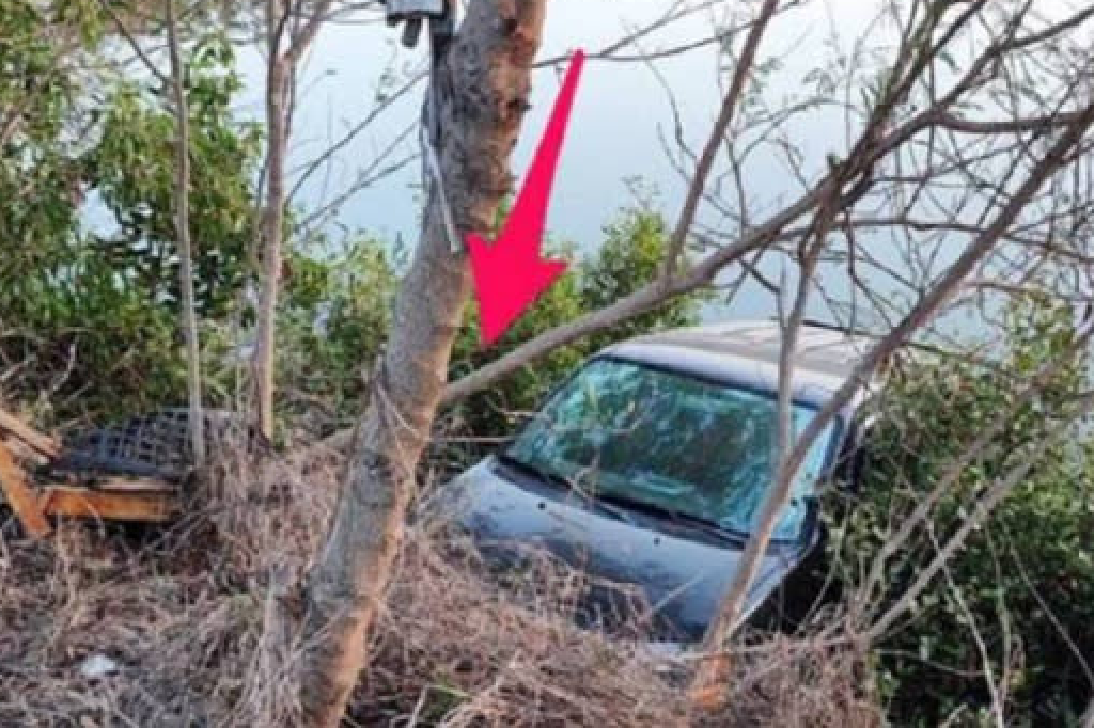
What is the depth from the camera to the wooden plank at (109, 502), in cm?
374.0
